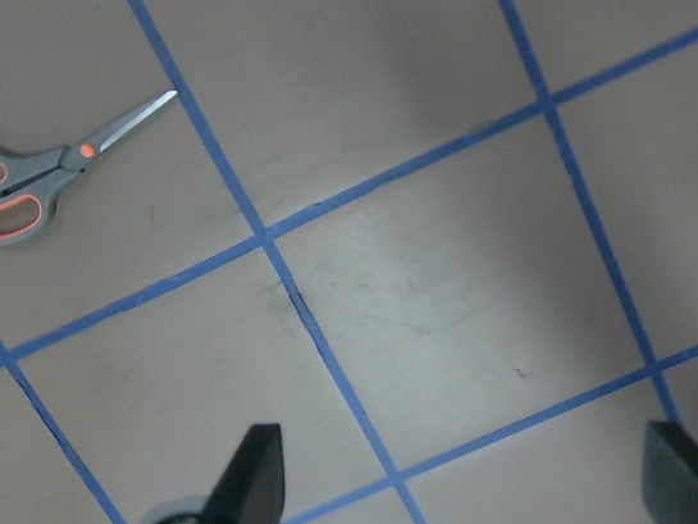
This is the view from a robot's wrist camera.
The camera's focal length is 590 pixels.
How far is the handle @ (27, 209) laterally from where the fingertips are?
1: right: 299 mm 2: left: 299 mm
=> 2
How far is the scissors @ (32, 180) laterally from where the fingertips are?
1: right: 294 mm 2: left: 294 mm
=> 2
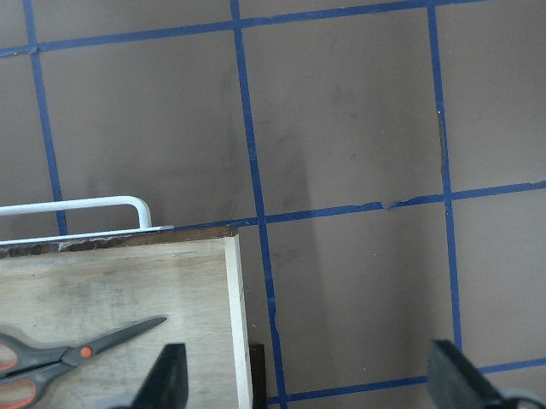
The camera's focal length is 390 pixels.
How far is the handle @ (116, 200) laterally from where the fingertips are?
1: left: 153 mm 2: right: 153 mm
=> 1
How far is the scissors @ (35, 368) laterally from where the fingertips are?
1: left: 235 mm 2: right: 235 mm
=> 1
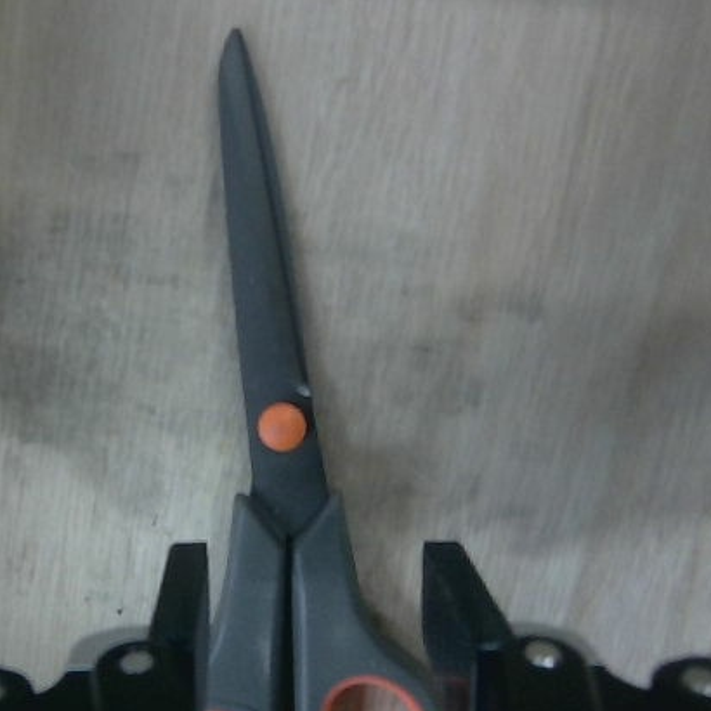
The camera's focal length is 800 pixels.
How far is the scissors @ (295, 642) laterally from where the fingertips are?
=> left: 4 mm
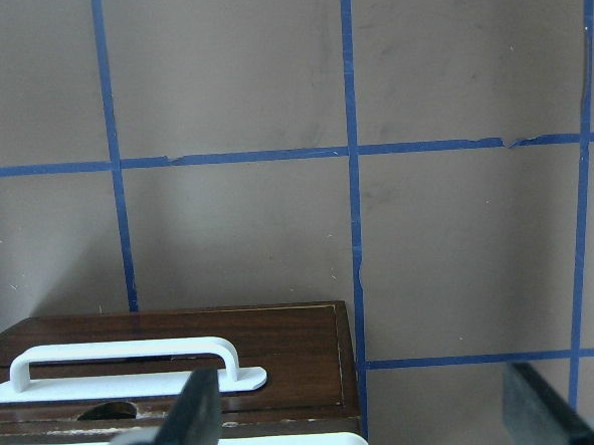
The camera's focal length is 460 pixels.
How far is the handle @ (204, 345) laterally from where the fingertips are?
1: right: 101 mm 2: left: 101 mm
=> 2
